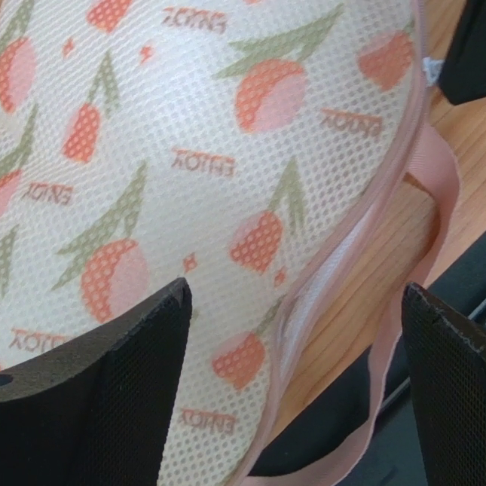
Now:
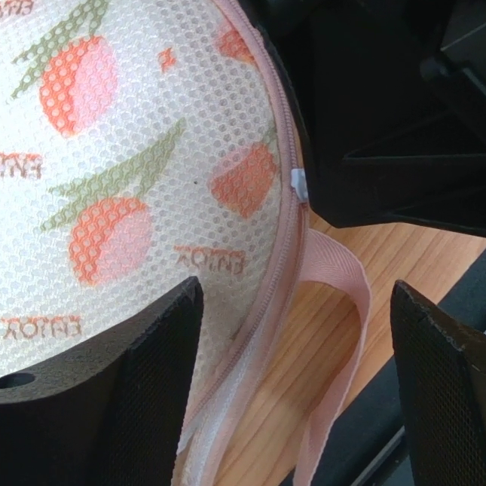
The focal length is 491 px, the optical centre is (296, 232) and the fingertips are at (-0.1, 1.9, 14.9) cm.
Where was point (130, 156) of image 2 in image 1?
[297, 27]
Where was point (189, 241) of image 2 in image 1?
[334, 106]
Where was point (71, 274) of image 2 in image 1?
[234, 120]
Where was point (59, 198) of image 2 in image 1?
[236, 52]
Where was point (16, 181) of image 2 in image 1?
[204, 33]
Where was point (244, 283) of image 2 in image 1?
[379, 146]
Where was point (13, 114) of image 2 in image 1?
out of view
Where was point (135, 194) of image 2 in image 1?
[296, 58]
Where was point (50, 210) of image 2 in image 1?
[227, 61]
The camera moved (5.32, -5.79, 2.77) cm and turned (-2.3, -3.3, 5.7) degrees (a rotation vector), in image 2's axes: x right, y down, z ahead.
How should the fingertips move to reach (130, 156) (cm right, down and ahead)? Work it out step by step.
Same point in image 1: (297, 27)
Lens distortion: small
Without the rotation = (297, 27) rotated by (2.3, 3.3, -5.7) degrees = (304, 3)
Disparity in x = 304 - 130 = 174 px
Pixels from centre = 304 - 296 = 8 px
Depth = (focal length * move right - pixels from centre * move ahead) / disparity = (491 * 5.32 - 8 * 2.77) / 174 = (2612.12 - 22.16) / 174 = 2589.96 / 174 = 14.9 cm
Right of the camera = (x - centre x) * depth / focal length = (130 - 296) * 14.9 / 491 = -5.0 cm
Down from the camera = (y - centre y) * depth / focal length = (156 - 232) * 14.9 / 491 = -2.3 cm
Offset = (right, down, depth) - fingertips = (-5.0, -2.3, 14.9) - (-0.1, 1.9, 14.9) = (-4.9, -4.2, 0.0) cm
Between the fingers? no
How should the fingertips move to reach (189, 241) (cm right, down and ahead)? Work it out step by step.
Same point in image 1: (334, 106)
Lens distortion: small
Without the rotation = (334, 106) rotated by (2.3, 3.3, -5.7) degrees = (349, 79)
Disparity in y = 79 - 241 = -162 px
Pixels from centre = 79 - 232 = -153 px
Depth = (focal length * move down - pixels from centre * move ahead) / disparity = (491 * (-5.79) - (-153) * 2.77) / (-162) = (-2842.89 - (-423.81)) / (-162) = -2419.08 / (-162) = 14.9 cm
Right of the camera = (x - centre x) * depth / focal length = (189 - 296) * 14.9 / 491 = -3.2 cm
Down from the camera = (y - centre y) * depth / focal length = (241 - 232) * 14.9 / 491 = 0.3 cm
Offset = (right, down, depth) - fingertips = (-3.2, 0.3, 14.9) - (-0.1, 1.9, 14.9) = (-3.1, -1.6, 0.0) cm
Between the fingers? maybe
